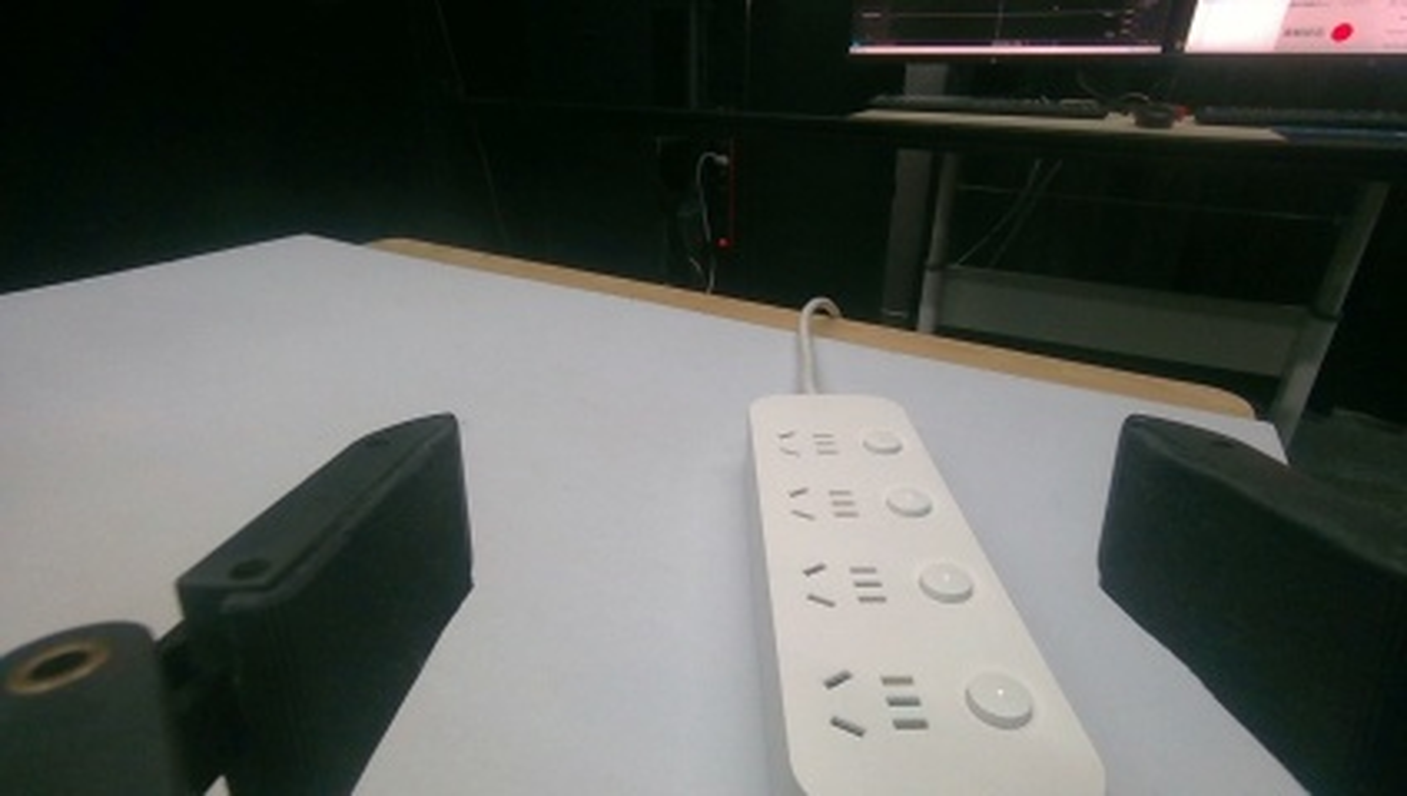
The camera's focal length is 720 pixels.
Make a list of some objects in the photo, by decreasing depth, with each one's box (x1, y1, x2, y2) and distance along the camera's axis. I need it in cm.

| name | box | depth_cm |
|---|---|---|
| black keyboard | [869, 96, 1108, 119] | 145.4 |
| black keyboard | [1195, 106, 1407, 129] | 124.5 |
| black computer mouse | [1132, 103, 1178, 129] | 120.9 |
| white power strip | [750, 395, 1105, 796] | 18.2 |

